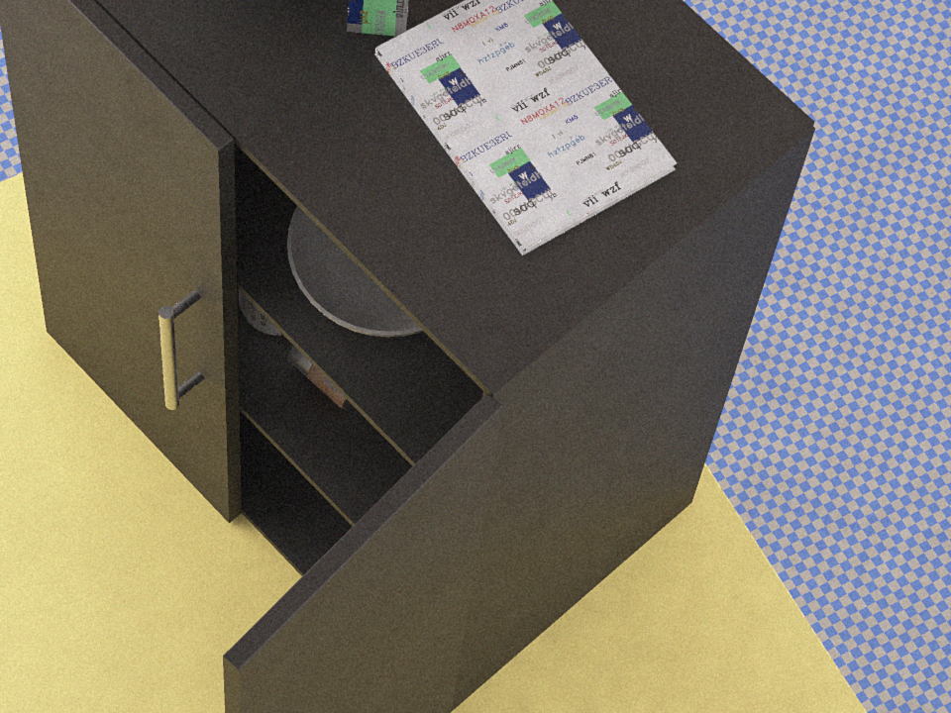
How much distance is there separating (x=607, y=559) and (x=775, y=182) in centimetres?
56.7

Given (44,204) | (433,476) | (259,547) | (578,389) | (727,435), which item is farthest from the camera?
(727,435)

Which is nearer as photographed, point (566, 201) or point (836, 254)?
point (566, 201)

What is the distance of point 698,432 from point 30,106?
60.0cm

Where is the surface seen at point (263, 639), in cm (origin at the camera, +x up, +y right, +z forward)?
(-17.4, -13.0, 183.6)

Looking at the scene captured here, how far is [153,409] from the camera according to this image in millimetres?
2523

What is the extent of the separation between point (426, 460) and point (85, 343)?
0.730m

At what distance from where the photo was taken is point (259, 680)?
6.179 ft

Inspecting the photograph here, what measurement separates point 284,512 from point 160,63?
2.138ft

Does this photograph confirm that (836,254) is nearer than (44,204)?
No

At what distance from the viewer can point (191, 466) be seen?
2544 mm

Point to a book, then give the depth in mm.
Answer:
[525,114], 1998 mm

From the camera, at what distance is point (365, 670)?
2.104 m

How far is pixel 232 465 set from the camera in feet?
8.083

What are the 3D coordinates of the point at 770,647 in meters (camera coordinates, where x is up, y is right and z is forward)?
(-0.248, 0.251, 2.552)

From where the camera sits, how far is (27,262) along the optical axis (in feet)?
8.743

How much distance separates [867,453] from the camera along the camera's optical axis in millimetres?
3389

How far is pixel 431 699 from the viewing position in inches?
92.90
